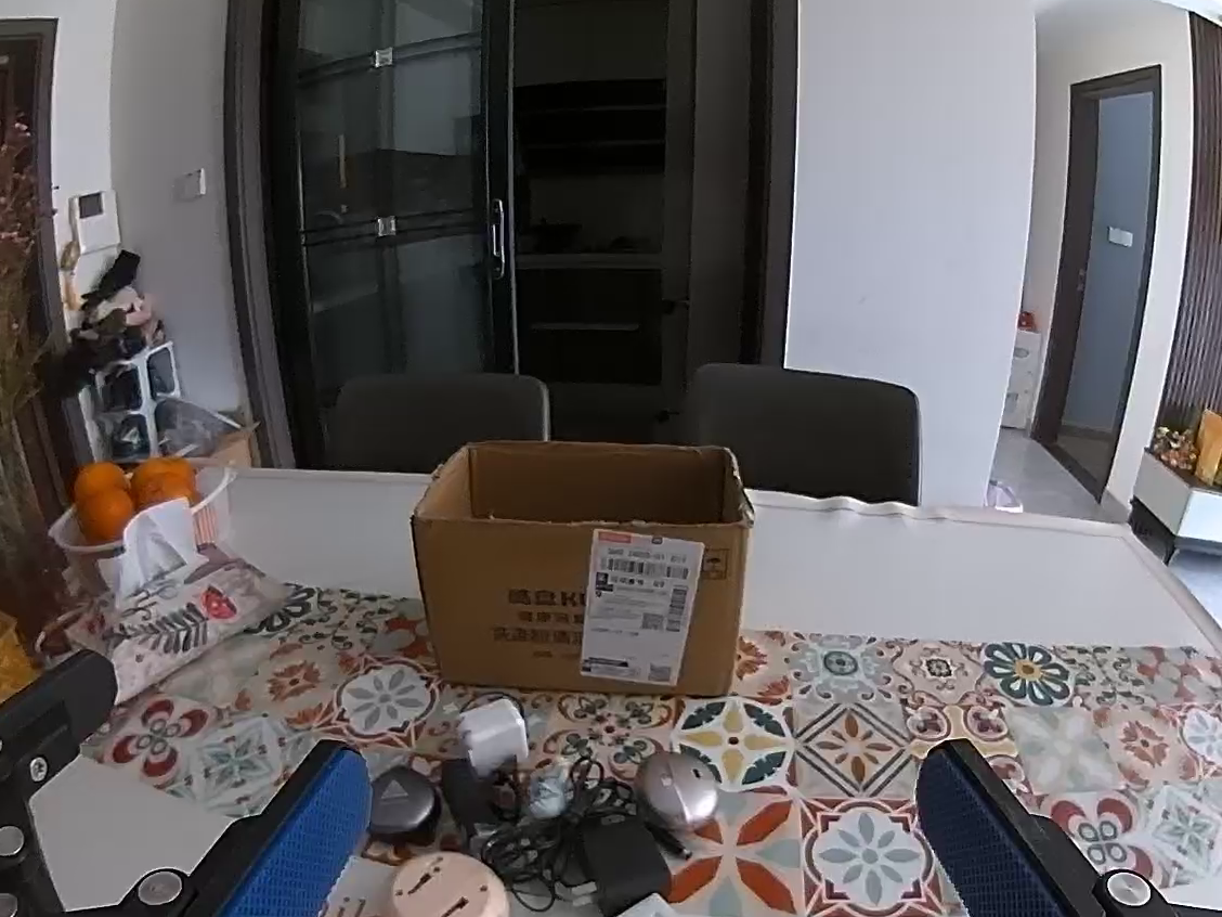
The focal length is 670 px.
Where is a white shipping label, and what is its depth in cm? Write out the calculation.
Pixel: (641, 593)
Edges: (585, 601), (690, 615)
Apparent size = √((690 − 585)² + (615 − 601)²) = 106 px
True size ≈ 7.5 cm
Distance from the camera = focal length × true size / apparent size = 670 × 7.5 / 106 = 47.4 cm
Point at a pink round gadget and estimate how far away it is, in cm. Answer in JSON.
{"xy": [449, 906], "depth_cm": 31.4}
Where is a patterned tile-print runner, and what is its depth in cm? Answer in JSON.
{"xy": [1153, 754], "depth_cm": 42.5}
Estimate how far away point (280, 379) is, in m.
1.83
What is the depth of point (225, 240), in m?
1.54
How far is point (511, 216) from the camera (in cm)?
156.8
